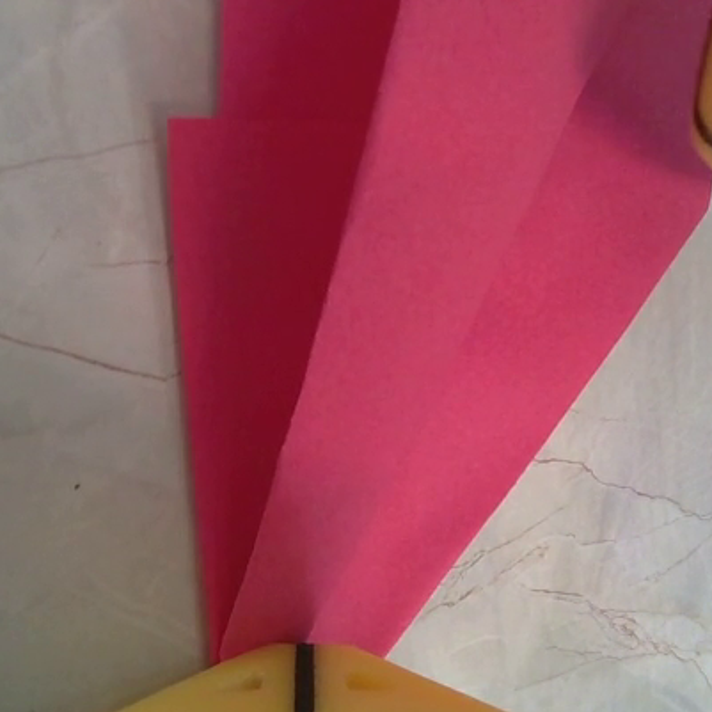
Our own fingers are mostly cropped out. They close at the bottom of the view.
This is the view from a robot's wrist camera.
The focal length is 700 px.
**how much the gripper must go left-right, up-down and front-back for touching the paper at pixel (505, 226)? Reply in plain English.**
To get to the paper at pixel (505, 226): 2 centimetres right, 6 centimetres up and 2 centimetres forward.

